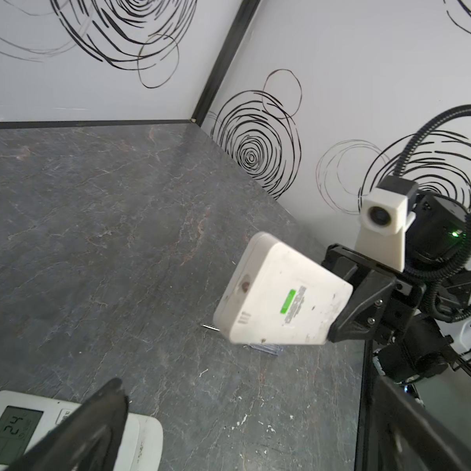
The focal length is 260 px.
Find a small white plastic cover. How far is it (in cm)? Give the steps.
Position in the image: (284, 300)
Edge pixels: (258, 343), (306, 257)
Apparent size = sqrt((306 - 258)^2 + (343 - 257)^2) = 98 px
Physical size ≈ 5.4 cm
Depth = focal length * physical size / apparent size = 260 * 5.4 / 98 = 14.3 cm
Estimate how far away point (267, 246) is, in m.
0.130
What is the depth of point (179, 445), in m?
0.276
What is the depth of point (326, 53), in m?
0.668
